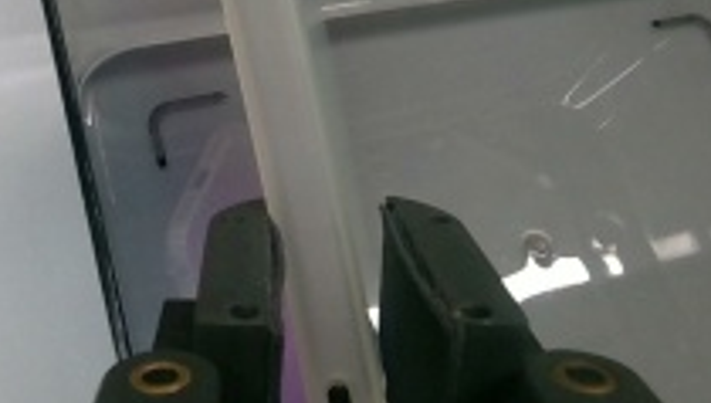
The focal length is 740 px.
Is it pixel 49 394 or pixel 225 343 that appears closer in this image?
pixel 225 343

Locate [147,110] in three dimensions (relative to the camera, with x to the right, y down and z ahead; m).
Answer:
(-0.056, -0.025, 0.192)

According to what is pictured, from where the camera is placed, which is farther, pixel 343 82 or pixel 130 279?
pixel 343 82

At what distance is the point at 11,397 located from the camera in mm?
157

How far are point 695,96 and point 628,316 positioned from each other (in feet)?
0.265

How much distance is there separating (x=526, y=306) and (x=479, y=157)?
4.4 cm

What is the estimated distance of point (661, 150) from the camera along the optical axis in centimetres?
23.4

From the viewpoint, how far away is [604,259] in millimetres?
214

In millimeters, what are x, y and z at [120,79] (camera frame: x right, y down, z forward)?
(-64, -33, 193)

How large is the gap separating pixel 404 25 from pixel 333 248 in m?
0.138

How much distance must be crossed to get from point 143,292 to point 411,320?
0.336 feet

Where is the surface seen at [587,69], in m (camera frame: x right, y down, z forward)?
(0.070, -0.041, 0.239)

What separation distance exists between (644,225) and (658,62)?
5.8 centimetres

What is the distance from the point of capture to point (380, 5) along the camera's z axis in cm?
22.7

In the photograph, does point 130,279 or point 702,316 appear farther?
point 702,316

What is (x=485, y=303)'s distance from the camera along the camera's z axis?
0.082 meters

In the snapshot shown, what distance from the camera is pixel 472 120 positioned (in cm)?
22.0

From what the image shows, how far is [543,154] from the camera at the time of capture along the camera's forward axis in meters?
0.222

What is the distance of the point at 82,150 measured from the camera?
7.22 inches

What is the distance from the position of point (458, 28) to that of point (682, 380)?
11.7 cm

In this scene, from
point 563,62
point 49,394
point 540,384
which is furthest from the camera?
point 563,62

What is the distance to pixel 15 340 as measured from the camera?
0.530ft

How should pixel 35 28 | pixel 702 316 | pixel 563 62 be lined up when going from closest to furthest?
1. pixel 35 28
2. pixel 702 316
3. pixel 563 62
